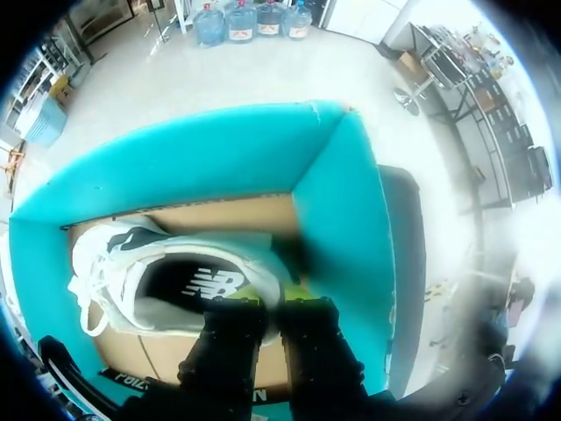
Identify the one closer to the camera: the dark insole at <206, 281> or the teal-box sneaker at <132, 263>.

teal-box sneaker

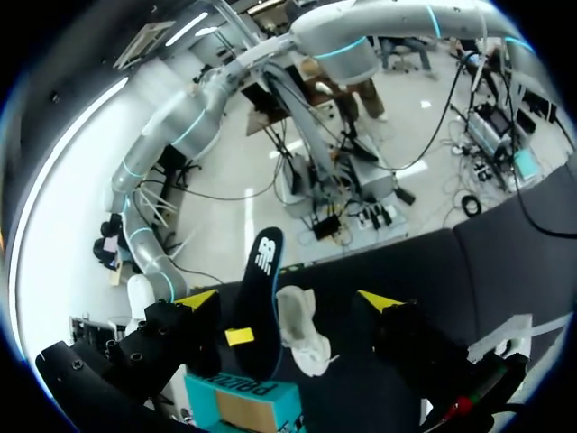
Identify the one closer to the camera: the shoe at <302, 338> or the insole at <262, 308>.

insole

